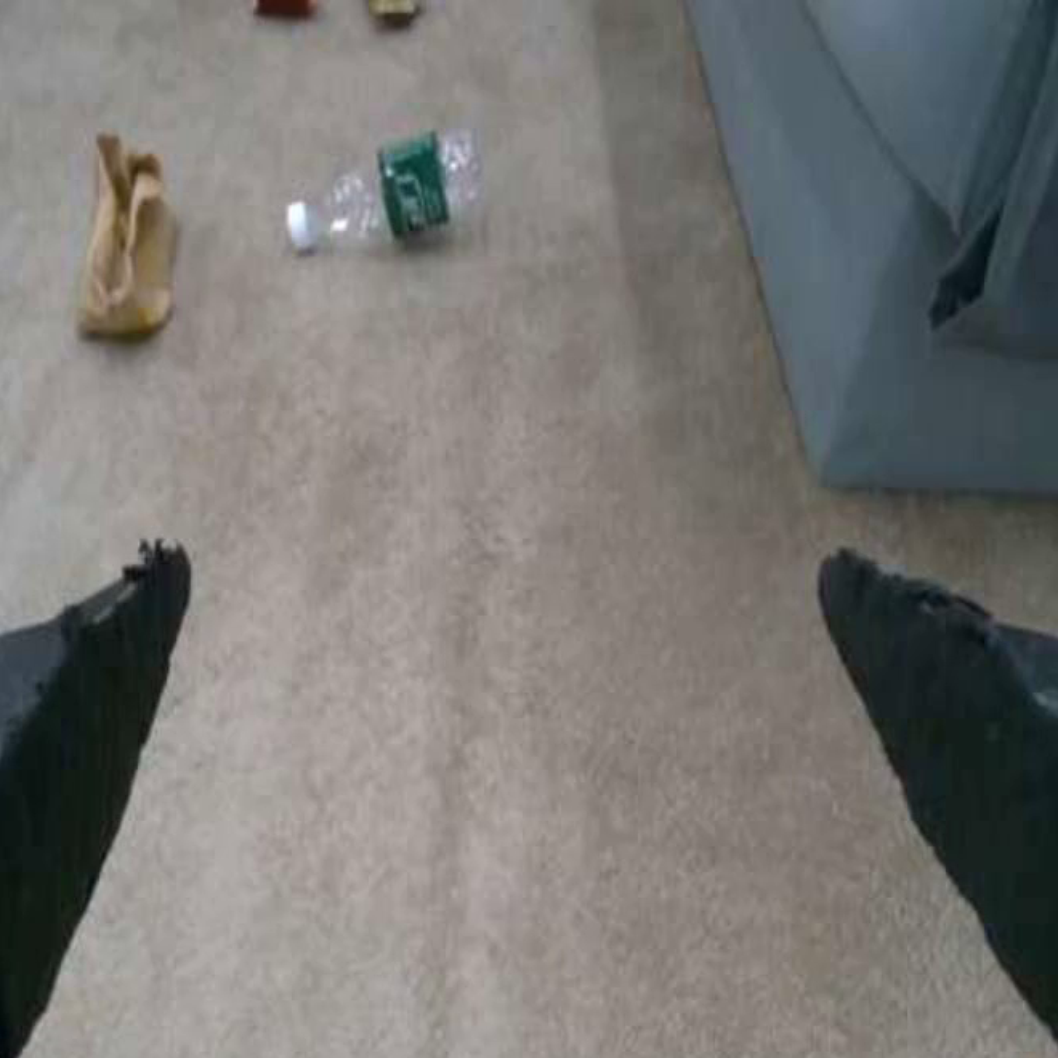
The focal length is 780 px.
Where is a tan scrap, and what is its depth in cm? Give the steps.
Position in the image: (129, 239)
Edges: (90, 234), (176, 243)
Size in the image = √((176 - 90)² + (243 - 234)²) = 86 px
Actual size ≈ 7.3 cm
Distance = focal length · actual size / size in the image = 780 · 7.3 / 86 = 66.2 cm
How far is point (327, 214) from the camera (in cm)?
73.1
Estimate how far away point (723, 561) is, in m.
0.520
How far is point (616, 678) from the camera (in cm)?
47.7
